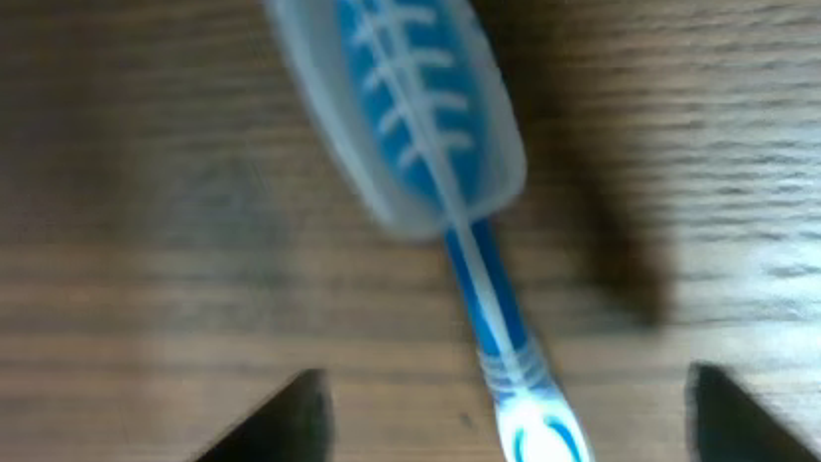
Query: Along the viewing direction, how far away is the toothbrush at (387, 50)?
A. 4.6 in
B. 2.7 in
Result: B. 2.7 in
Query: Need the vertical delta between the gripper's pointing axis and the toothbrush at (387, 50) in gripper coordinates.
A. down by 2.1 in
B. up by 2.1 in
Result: B. up by 2.1 in
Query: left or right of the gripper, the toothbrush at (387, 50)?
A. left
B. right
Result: A. left
